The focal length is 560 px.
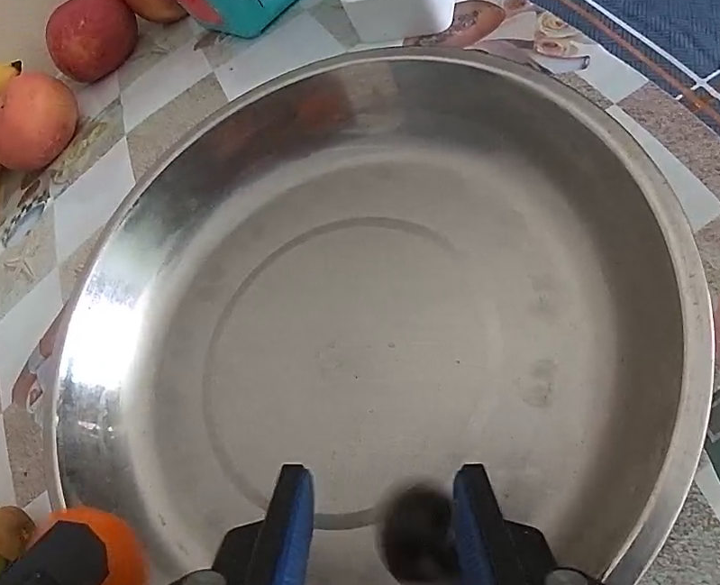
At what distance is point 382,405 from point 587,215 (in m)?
0.09

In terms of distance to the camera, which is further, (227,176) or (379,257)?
(227,176)

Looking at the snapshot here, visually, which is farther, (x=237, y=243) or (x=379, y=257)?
(x=237, y=243)

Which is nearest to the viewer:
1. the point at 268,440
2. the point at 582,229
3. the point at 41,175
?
the point at 582,229

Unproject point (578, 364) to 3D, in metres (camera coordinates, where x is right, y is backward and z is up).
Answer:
(0.064, -0.153, -0.021)

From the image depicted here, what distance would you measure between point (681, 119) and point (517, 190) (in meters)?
0.07

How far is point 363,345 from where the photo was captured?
0.19 meters

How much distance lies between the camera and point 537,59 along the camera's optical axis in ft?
0.69

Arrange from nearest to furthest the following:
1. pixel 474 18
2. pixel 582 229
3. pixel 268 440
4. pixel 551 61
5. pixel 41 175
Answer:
pixel 582 229 → pixel 268 440 → pixel 551 61 → pixel 474 18 → pixel 41 175

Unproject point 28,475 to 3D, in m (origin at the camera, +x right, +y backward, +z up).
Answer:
(-0.167, -0.229, -0.087)

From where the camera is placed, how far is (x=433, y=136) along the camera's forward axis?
0.20 m

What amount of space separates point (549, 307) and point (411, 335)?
0.151 ft

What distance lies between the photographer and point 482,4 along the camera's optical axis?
0.793 ft

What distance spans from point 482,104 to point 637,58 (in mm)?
77

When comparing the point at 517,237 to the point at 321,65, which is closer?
the point at 517,237

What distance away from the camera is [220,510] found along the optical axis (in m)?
0.18

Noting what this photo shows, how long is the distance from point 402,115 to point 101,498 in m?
0.18

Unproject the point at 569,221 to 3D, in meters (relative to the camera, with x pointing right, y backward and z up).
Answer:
(0.067, -0.167, 0.024)

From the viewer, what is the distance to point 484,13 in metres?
0.24

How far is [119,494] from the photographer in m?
0.18

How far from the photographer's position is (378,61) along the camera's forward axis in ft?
0.65

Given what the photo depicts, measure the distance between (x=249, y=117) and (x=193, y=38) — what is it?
16.6 cm

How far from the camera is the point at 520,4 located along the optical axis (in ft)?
0.76
